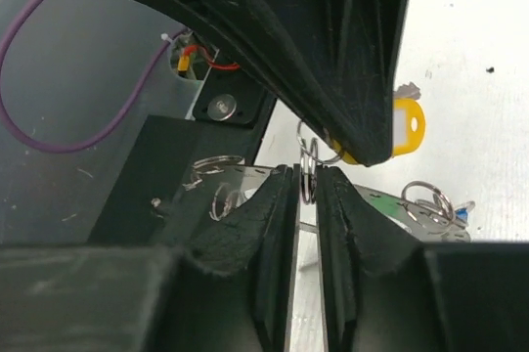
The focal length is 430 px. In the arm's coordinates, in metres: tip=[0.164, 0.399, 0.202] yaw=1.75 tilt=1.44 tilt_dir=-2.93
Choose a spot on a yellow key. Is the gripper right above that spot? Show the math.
Yellow key: pixel (404, 129)
Where the gripper would land: (372, 288)
Gap right in the image ≈ 0.035 m
Gap up in the image ≈ 0.021 m
Image right, in the arm's axes = (cos(yaw), sin(yaw)) = (cos(1.75), sin(1.75)) = (-0.178, 0.984)
Image up, in the arm's axes = (-sin(yaw), cos(yaw)) = (-0.984, -0.178)
Move = gap right × image right + gap up × image up = 0.035 × (-0.178, 0.984) + 0.021 × (-0.984, -0.178) = (-0.027, 0.031) m
Target = tip + move = (0.164, 0.399) + (-0.027, 0.031) = (0.137, 0.430) m
Distance to move = √((-0.027)² + 0.031²) = 0.041 m
Lined up (within 0.02 m)? 0.041 ≥ 0.02, so no
